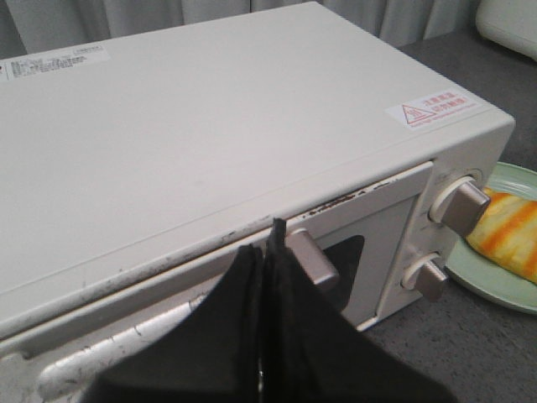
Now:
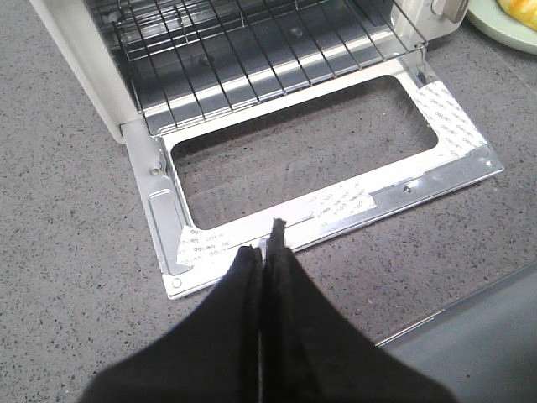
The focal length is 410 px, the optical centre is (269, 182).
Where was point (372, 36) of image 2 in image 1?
hidden
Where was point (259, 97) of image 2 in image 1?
out of view
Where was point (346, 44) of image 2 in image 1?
hidden
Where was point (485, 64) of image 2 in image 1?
[471, 326]
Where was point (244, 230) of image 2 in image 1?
out of view
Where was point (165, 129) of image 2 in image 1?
out of view
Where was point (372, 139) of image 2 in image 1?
out of view
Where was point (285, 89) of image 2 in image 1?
out of view
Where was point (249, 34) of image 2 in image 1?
hidden
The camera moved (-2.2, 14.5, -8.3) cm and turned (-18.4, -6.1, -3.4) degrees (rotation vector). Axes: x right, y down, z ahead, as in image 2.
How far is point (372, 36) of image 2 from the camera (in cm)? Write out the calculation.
Same point in image 1: hidden, so can't triangulate
Depth: about 40.7 cm
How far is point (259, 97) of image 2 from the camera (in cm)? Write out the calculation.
Same point in image 1: out of view, so can't triangulate
Depth: about 37.6 cm
